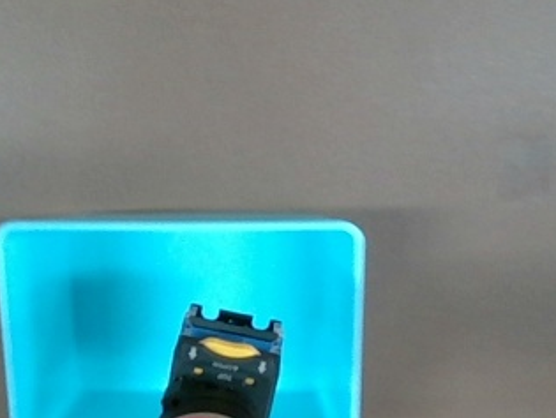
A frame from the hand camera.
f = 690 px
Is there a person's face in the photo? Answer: No
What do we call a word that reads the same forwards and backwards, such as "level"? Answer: A word that reads the same in both directions is called a palindrome.
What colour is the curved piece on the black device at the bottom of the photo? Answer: Yellow
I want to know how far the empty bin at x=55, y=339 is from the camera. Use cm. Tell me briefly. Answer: Close to 30.9 centimeters.
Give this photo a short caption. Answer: Bright blue bin on a plain grey-brown surface
